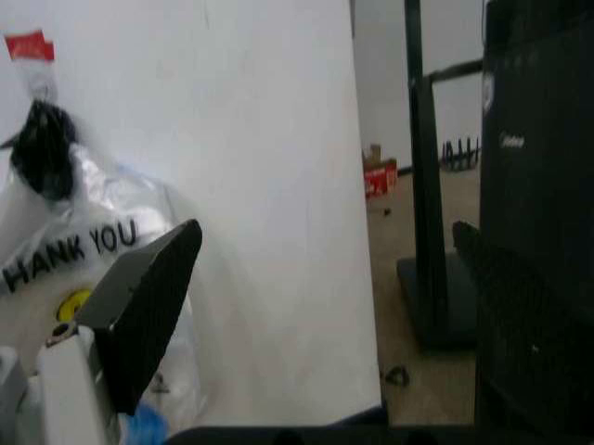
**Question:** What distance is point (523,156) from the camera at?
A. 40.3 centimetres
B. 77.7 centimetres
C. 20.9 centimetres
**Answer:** A. 40.3 centimetres

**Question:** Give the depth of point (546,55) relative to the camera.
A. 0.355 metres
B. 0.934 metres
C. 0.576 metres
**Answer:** A. 0.355 metres

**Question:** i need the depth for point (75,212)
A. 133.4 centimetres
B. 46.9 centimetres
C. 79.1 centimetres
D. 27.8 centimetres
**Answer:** B. 46.9 centimetres

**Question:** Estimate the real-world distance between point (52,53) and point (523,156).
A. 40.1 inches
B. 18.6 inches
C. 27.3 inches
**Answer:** C. 27.3 inches

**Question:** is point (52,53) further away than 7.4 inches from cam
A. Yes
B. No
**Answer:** A. Yes

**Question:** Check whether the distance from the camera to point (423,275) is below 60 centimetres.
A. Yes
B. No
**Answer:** B. No

